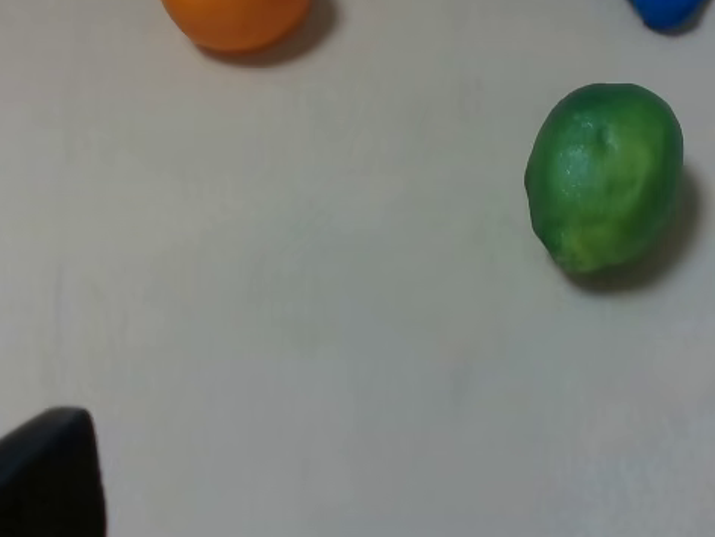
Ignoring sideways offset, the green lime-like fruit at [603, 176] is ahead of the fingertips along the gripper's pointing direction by 0.240 meters.
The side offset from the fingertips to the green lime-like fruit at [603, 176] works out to 0.060 meters to the right.
